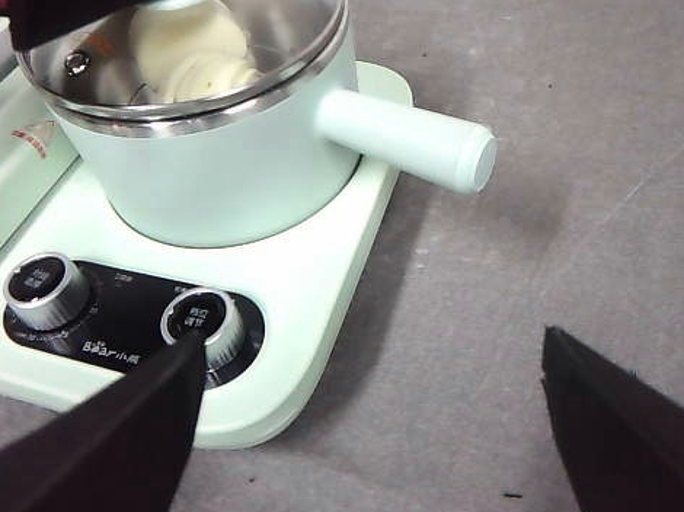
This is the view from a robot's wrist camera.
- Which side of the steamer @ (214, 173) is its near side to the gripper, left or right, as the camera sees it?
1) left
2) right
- 2) right
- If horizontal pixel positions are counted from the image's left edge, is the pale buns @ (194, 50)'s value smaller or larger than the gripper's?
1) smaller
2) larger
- 1) smaller
